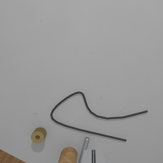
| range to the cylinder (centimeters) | 26.6 |
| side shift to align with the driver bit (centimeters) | 1.7 left |
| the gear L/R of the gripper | left |
